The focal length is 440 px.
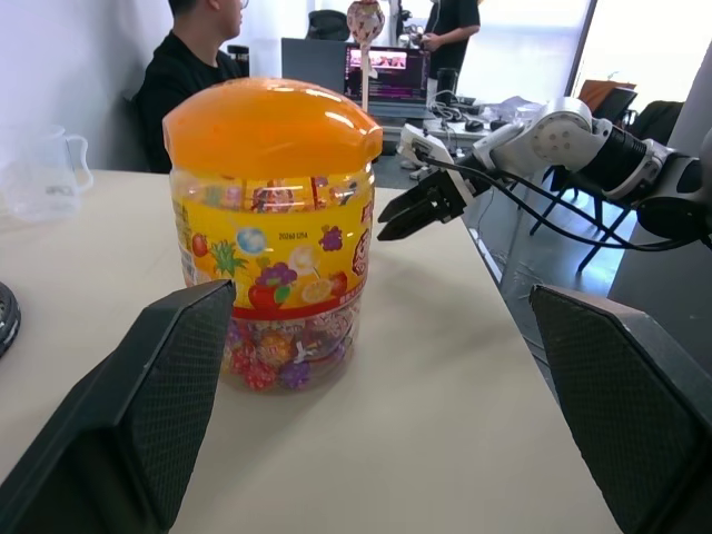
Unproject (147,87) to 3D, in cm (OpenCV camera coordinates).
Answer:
(-47.7, -41.9, 99.9)

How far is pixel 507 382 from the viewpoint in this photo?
0.337 metres

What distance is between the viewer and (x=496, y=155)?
437 mm

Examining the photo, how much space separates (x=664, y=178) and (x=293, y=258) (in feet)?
1.187

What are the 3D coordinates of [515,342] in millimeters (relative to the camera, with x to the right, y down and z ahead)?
(139, 64, 379)

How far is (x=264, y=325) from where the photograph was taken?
0.269 meters

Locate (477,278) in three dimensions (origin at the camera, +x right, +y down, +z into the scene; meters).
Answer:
(0.129, 0.010, 0.461)

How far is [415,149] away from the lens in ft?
1.485

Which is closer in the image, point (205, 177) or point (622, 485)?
point (622, 485)

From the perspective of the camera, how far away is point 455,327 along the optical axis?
1.297ft

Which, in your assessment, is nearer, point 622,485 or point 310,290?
point 622,485

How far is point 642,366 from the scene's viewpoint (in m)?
0.065

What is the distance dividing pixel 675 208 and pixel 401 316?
0.867 ft

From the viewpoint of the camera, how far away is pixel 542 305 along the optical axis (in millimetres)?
98

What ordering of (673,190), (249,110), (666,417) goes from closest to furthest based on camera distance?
(666,417)
(249,110)
(673,190)

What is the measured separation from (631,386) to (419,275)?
1.299 ft

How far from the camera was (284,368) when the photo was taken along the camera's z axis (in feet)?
0.963

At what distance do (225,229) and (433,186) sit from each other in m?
0.270

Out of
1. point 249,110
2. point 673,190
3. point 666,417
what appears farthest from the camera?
point 673,190

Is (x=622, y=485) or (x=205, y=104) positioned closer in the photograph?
(x=622, y=485)

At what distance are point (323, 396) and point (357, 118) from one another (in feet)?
0.617

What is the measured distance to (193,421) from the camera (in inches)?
2.98

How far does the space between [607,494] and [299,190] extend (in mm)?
195
